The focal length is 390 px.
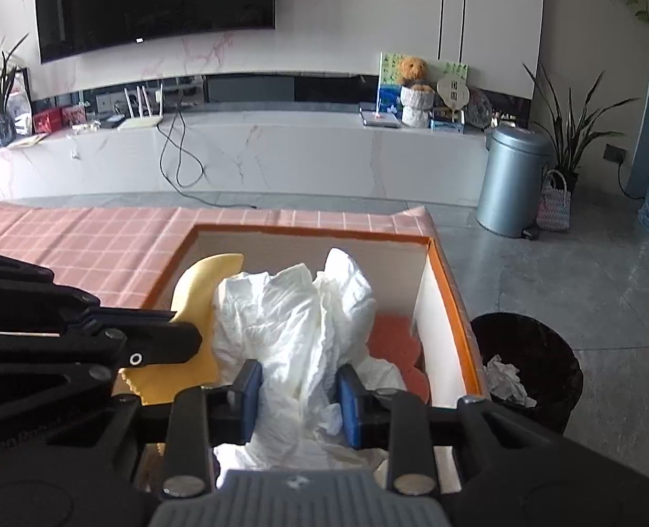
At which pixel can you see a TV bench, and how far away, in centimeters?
(202, 157), 155.3 centimeters

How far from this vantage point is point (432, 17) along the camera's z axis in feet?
4.632

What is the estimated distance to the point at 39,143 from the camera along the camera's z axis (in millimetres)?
1491

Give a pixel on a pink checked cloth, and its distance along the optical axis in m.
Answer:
[86,241], 0.532 m

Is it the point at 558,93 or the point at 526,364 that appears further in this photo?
the point at 558,93

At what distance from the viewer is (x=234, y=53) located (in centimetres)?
154.2

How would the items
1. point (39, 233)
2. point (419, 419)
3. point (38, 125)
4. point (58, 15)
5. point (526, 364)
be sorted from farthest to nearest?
point (38, 125) → point (58, 15) → point (526, 364) → point (39, 233) → point (419, 419)

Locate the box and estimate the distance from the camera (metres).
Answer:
(457,304), 0.265 metres

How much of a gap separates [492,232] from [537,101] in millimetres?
748

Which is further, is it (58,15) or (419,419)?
(58,15)

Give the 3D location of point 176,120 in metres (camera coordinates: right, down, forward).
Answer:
(-0.629, -0.623, 1.535)

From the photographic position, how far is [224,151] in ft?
5.053

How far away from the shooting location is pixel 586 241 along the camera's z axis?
144.6 centimetres

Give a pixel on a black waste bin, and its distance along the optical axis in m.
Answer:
(525, 367), 0.686 m

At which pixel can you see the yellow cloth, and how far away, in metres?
(199, 283), 0.176 metres

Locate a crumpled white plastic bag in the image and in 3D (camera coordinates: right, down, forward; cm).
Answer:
(296, 314), at (-1.0, 1.8, 14.1)

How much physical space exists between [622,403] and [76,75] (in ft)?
8.450

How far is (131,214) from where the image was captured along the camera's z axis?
60.3 centimetres

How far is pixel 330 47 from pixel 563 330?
1406 millimetres

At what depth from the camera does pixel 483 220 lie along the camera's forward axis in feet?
4.877

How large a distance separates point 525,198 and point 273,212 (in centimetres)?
113.4

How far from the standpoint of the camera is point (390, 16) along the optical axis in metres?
1.427

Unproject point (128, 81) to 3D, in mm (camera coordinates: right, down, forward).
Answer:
(-936, -902, 1599)
